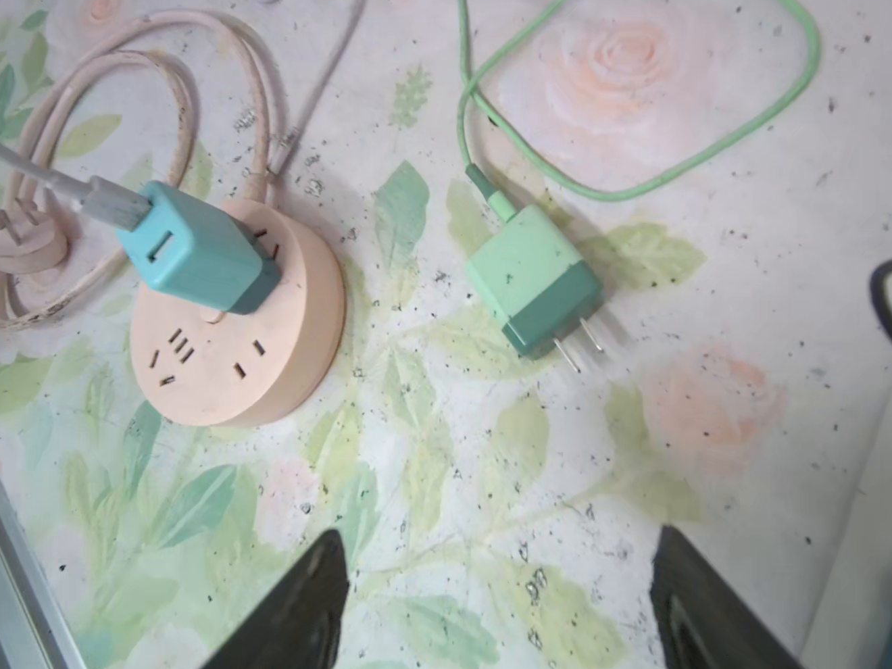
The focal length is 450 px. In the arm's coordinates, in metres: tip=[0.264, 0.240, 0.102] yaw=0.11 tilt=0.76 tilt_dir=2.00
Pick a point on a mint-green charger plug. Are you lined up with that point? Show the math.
Mint-green charger plug: at (534, 286)
Spot straight below the gripper: (561, 486)
Error right in the image ≈ -0.003 m
Error up in the image ≈ 0.070 m
Image right, in the arm's axes = (cos(yaw), sin(yaw)) = (cos(0.11), sin(0.11)) = (0.994, 0.110)
Image up, in the arm's axes = (-sin(yaw), cos(yaw)) = (-0.110, 0.994)
Move = error right × image right + error up × image up = -0.003 × (0.994, 0.110) + 0.070 × (-0.110, 0.994) = (-0.011, 0.069) m
Goal = tip + move = (0.264, 0.240) + (-0.011, 0.069) = (0.253, 0.309) m
Length of the move = √((-0.011)² + 0.069²) = 0.070 m
Lined up (within 0.02 m)? 0.070 ≥ 0.02, so no
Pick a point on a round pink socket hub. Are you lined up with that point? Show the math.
Round pink socket hub: at (257, 357)
Spot straight below the gripper: (561, 486)
Error right in the image ≈ -0.126 m
Error up in the image ≈ 0.050 m
Image right, in the arm's axes = (cos(yaw), sin(yaw)) = (cos(0.11), sin(0.11)) = (0.994, 0.110)
Image up, in the arm's axes = (-sin(yaw), cos(yaw)) = (-0.110, 0.994)
Move = error right × image right + error up × image up = -0.126 × (0.994, 0.110) + 0.050 × (-0.110, 0.994) = (-0.131, 0.036) m
Goal = tip + move = (0.264, 0.240) + (-0.131, 0.036) = (0.133, 0.276) m
Length of the move = √((-0.131)² + 0.036²) = 0.136 m
Lined up (within 0.02 m)? 0.136 ≥ 0.02, so no
